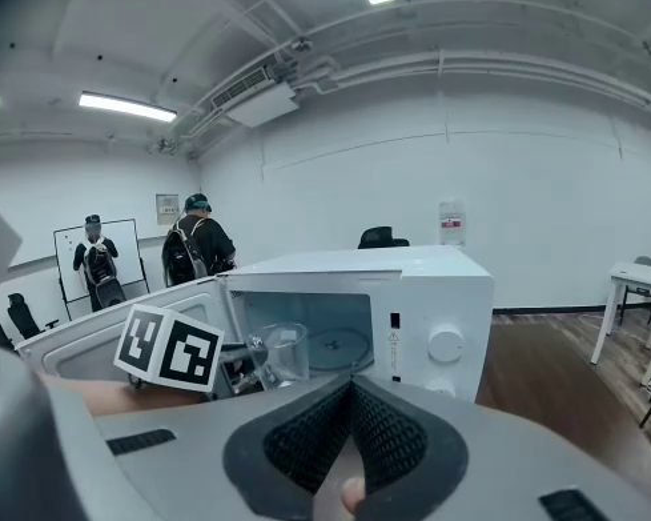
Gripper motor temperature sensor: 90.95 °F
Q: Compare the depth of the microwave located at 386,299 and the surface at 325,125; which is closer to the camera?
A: microwave located at 386,299
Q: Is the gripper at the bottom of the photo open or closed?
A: Closed, with its tips together.
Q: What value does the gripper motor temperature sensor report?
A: 90.95 °F
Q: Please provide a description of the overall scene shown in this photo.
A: A white microwave with its door open stands in the foreground of a white-walled room, with a clear container at its opening and a cube bearing black-and-white markers nearby. In the background, two people wearing caps and backpacks stand on the left, one of them near a whiteboard. Pipes and a lit ceiling lamp are visible overhead, and part of a white table appears on the right.
